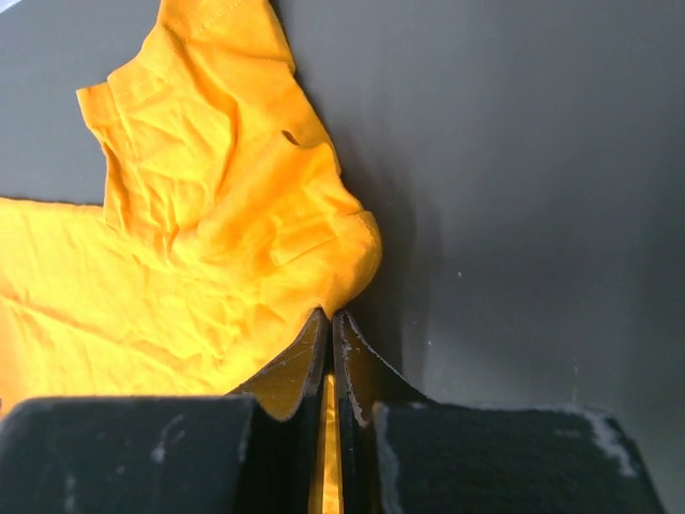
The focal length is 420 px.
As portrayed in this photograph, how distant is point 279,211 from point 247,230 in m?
0.017

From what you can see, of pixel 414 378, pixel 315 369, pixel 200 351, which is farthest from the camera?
pixel 200 351

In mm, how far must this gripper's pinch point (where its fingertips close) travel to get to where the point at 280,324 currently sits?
49

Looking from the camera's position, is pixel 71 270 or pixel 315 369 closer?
pixel 315 369

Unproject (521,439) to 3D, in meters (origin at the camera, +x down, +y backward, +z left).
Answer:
(0.014, -0.032, -0.014)

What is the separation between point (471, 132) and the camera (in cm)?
12.8

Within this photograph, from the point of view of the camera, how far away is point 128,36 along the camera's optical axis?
0.737 feet

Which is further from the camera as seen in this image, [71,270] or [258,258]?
[71,270]

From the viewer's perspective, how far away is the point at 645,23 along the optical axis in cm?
9.9

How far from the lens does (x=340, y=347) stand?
0.104 m

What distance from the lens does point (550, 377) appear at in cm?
12.8

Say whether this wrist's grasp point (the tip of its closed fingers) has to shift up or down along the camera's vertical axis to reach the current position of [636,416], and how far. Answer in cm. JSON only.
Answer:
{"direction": "down", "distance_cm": 2.3}

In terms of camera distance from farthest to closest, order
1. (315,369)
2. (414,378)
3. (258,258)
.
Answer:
(258,258)
(414,378)
(315,369)

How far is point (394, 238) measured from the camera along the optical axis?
151mm

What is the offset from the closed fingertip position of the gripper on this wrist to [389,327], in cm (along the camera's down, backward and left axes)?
(0.5, -1.1, -2.1)

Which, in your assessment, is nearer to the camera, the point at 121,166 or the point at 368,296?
the point at 368,296

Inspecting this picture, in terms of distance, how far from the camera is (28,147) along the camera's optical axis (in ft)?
1.104

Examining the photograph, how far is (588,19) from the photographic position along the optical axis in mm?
105

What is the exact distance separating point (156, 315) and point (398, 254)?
0.585ft

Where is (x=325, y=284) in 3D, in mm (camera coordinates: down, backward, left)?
(9, -160, 6)

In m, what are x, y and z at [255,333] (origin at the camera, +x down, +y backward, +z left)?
(0.035, -0.203, 0.042)

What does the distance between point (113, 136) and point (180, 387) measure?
0.156m

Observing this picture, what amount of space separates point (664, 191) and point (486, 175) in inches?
1.75

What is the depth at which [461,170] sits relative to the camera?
132mm

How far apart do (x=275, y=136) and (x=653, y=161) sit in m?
0.117

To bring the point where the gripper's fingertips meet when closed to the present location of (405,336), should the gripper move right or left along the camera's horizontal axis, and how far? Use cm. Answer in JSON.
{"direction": "right", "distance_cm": 2.7}

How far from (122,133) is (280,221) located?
0.138 m
